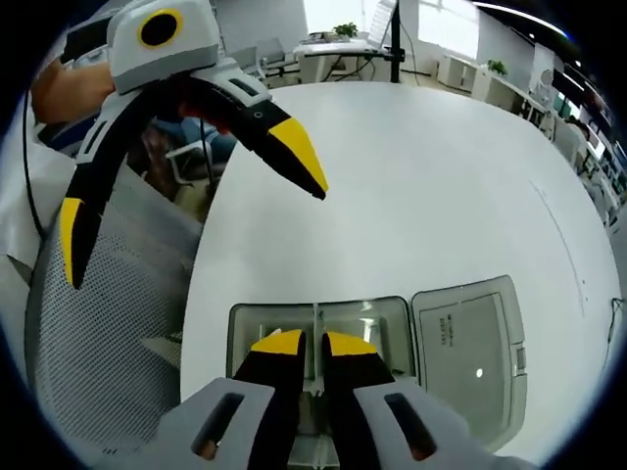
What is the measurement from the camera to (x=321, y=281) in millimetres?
178

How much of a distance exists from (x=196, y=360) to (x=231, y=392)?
14.2 cm

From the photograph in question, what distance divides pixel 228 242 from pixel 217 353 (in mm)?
117

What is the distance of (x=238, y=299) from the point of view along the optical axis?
0.177 m

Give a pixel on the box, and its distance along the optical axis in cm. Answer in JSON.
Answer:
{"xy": [246, 324], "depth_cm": 12.9}

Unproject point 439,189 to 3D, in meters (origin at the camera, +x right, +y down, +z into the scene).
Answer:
(0.158, -0.063, 0.222)

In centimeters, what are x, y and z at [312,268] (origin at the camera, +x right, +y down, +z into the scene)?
(-0.2, 2.6, 18.6)

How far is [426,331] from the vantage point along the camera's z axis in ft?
0.385

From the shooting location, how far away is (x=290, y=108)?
388 mm

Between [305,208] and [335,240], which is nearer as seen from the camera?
[335,240]

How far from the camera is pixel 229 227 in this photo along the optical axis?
0.223m

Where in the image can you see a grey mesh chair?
(109, 324)

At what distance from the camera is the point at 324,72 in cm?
155.4

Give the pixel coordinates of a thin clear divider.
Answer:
[315,317]

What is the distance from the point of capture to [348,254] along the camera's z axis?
0.190 meters

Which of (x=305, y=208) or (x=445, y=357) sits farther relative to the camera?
(x=305, y=208)

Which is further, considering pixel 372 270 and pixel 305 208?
pixel 305 208

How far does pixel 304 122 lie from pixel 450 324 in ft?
1.223

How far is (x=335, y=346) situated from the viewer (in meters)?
0.089

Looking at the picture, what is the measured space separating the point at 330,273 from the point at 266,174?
0.164m
